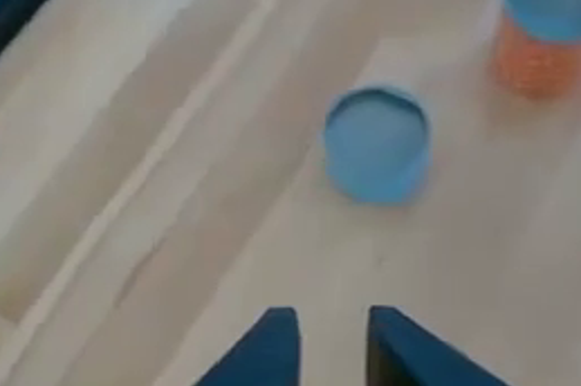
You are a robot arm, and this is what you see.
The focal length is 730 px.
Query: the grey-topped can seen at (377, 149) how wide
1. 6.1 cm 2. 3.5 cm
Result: 1
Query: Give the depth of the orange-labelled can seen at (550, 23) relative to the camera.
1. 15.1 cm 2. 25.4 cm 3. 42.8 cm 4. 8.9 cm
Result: 3
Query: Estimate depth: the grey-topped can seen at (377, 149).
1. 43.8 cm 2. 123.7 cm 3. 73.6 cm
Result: 1
